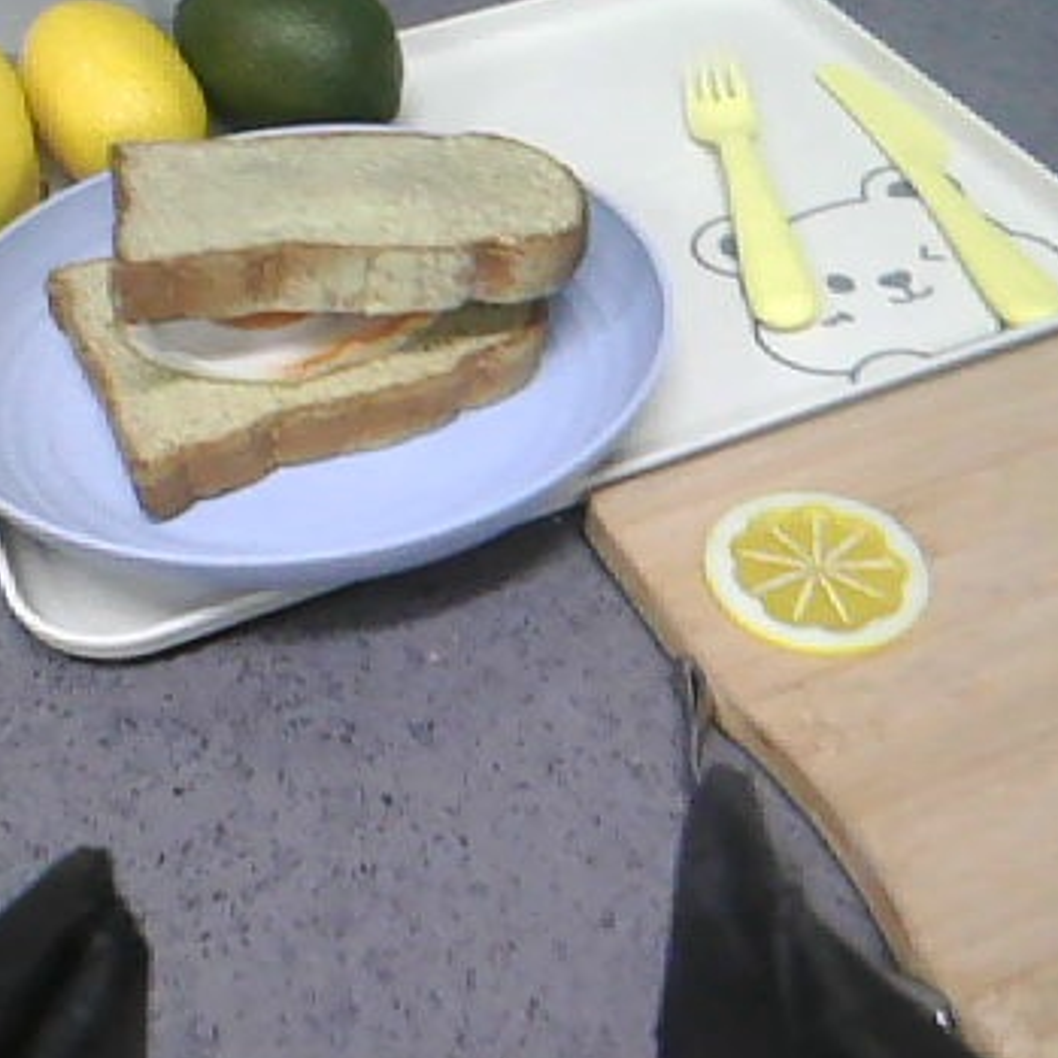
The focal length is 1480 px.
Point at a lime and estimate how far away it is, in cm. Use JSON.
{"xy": [286, 31], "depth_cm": 52.3}
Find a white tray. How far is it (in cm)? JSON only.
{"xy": [613, 89], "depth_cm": 58.9}
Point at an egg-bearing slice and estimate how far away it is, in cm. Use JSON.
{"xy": [280, 422], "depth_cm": 42.5}
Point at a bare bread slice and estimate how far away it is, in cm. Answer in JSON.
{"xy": [350, 222], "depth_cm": 42.1}
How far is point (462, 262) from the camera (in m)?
0.41
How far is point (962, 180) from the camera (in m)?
0.54
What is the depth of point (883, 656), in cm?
37.9
